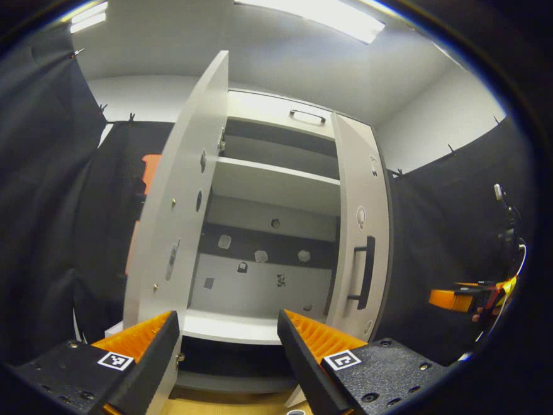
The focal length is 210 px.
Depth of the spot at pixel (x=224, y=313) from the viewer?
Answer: The spot at pixel (x=224, y=313) sits about 55.2 centimeters away.
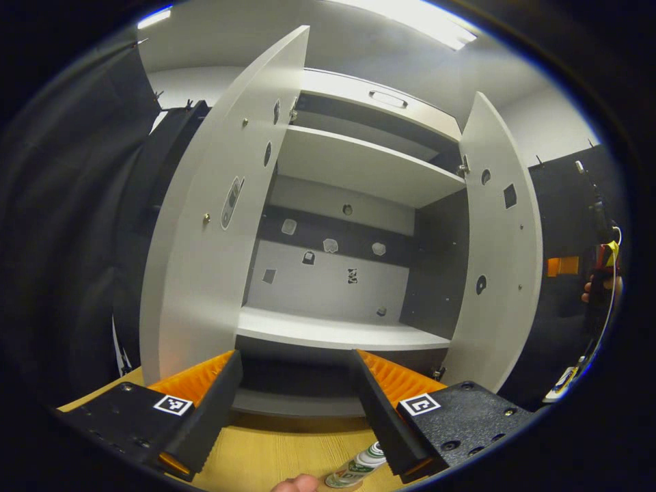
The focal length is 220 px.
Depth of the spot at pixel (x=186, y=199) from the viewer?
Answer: The spot at pixel (x=186, y=199) sits about 10.0 centimeters away.
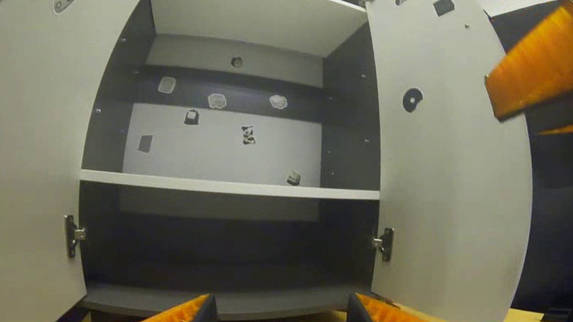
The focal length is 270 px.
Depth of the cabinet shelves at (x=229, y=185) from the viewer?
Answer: The cabinet shelves at (x=229, y=185) sits about 34.5 centimeters away.
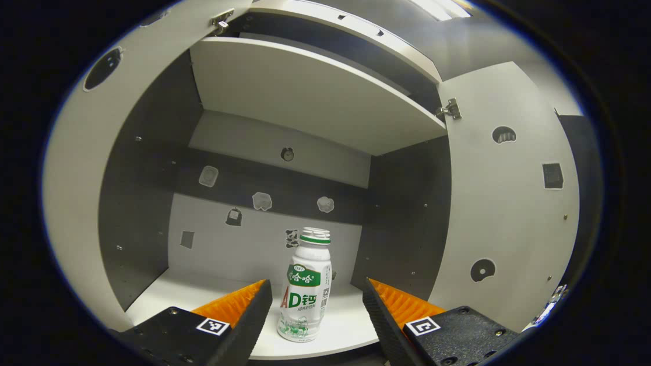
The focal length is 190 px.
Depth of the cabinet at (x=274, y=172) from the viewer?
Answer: The cabinet at (x=274, y=172) sits about 41.6 centimeters away.
